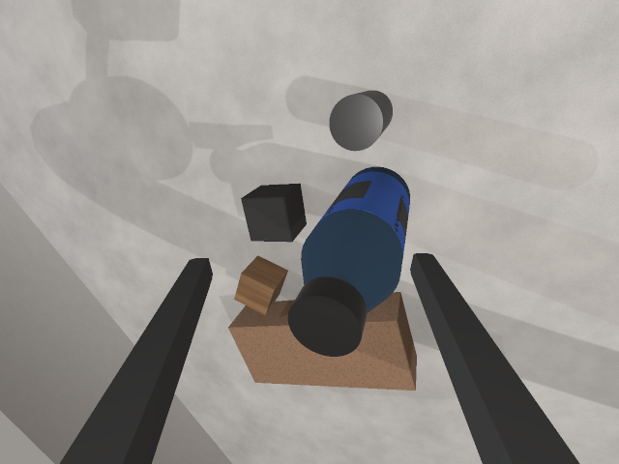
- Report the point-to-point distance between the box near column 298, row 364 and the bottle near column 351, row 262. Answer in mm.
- 207 millimetres
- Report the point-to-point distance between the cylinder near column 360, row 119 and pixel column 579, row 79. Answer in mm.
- 132 millimetres
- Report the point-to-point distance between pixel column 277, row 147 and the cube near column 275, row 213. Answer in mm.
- 58 millimetres
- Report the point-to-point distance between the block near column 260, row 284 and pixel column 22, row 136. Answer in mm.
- 324 millimetres
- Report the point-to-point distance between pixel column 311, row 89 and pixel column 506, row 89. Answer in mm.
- 127 millimetres
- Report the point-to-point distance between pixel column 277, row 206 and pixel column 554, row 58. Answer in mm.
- 194 millimetres
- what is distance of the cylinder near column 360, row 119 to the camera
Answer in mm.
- 174 millimetres
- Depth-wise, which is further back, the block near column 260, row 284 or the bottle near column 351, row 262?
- The block
